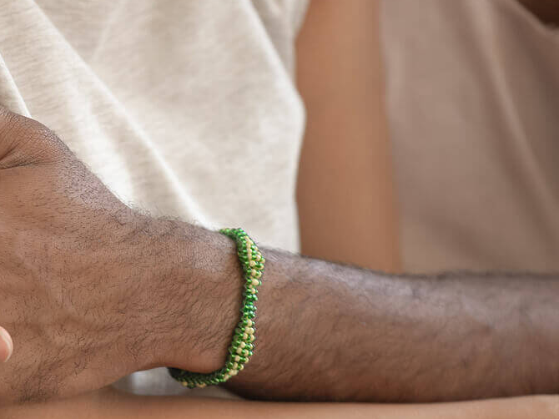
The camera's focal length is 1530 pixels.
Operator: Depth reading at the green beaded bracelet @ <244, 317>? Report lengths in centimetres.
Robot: 55.8 cm
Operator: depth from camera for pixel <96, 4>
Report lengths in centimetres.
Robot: 59.0 cm
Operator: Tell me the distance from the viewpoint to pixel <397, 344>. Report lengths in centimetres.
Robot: 61.0 cm
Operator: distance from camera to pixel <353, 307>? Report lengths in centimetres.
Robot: 59.7 cm
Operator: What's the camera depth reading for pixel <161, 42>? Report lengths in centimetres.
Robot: 63.0 cm
